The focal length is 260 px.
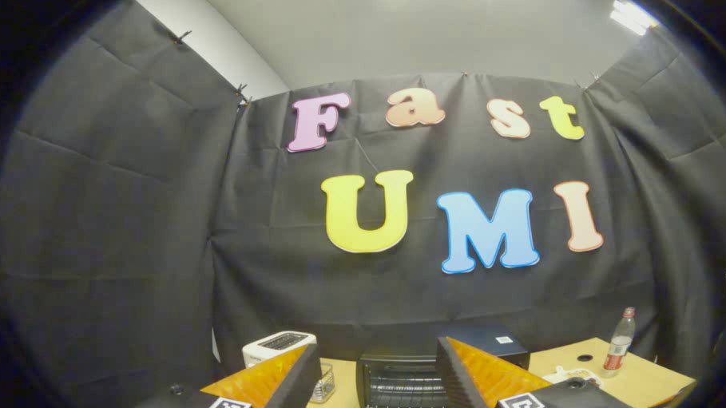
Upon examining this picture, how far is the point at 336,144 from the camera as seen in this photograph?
3.887ft

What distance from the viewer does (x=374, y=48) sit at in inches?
96.33

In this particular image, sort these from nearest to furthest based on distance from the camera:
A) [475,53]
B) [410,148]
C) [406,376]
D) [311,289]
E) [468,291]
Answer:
1. [406,376]
2. [468,291]
3. [311,289]
4. [410,148]
5. [475,53]

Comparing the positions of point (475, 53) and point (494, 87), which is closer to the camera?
point (494, 87)

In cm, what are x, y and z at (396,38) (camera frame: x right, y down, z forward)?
(34.4, -210.2, 226.6)

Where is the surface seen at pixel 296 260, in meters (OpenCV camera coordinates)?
(-0.267, 0.253, 0.974)

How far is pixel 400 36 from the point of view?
222.7 cm

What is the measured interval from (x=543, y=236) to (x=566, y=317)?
0.369 metres

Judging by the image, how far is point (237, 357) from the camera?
856mm

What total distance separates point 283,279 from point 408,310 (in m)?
0.511

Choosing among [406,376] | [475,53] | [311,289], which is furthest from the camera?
[475,53]

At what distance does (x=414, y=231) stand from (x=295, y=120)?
3.084ft

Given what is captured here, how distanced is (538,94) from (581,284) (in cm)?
112.4

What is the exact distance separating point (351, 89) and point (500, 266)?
1274mm

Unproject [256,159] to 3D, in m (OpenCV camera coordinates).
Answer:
(-0.558, -0.276, 1.251)

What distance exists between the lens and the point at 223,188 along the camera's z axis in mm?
1180

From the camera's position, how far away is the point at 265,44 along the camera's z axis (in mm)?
2406

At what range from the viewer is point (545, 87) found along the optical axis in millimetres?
1065

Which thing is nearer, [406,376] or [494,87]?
[406,376]

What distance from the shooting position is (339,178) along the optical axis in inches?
42.52

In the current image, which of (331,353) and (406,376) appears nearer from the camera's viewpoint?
(406,376)

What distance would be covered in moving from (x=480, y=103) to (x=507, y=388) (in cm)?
132.7

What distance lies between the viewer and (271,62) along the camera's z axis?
8.959 ft
